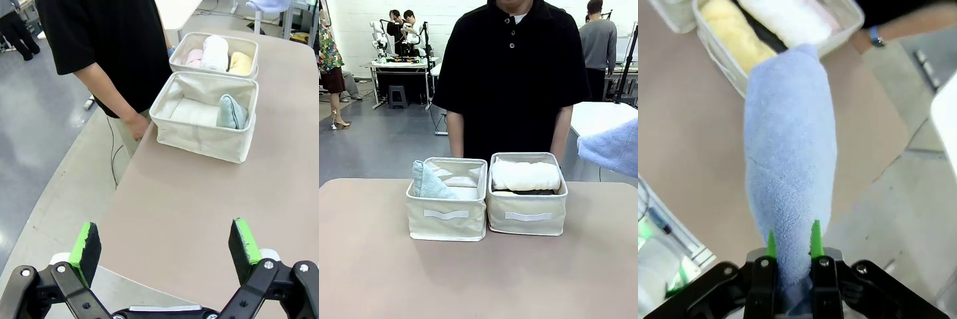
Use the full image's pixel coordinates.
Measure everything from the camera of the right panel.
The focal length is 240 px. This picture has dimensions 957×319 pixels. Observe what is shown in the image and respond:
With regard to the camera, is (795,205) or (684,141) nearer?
(795,205)

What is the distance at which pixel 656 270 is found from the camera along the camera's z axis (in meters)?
0.469

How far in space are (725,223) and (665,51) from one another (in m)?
0.414

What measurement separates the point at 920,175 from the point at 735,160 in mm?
1771

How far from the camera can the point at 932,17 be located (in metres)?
0.408

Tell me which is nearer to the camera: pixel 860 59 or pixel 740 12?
pixel 740 12

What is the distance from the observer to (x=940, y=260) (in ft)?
6.825

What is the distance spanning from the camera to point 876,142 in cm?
60.8

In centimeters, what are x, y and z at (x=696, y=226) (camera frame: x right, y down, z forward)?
(-22.7, 15.0, 49.9)

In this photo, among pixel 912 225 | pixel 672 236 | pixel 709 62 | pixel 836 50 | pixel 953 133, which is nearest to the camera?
pixel 709 62

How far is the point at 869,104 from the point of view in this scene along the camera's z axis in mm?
593

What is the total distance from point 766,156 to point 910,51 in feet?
6.540

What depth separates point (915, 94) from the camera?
5.658ft

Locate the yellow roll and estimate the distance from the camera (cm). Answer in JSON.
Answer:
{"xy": [738, 29], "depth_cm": 39.7}

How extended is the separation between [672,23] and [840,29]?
1.236ft

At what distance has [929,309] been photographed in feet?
0.240

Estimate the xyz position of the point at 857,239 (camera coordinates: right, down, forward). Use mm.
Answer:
(452, 600, 1711)

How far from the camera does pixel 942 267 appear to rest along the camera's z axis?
2.113 meters
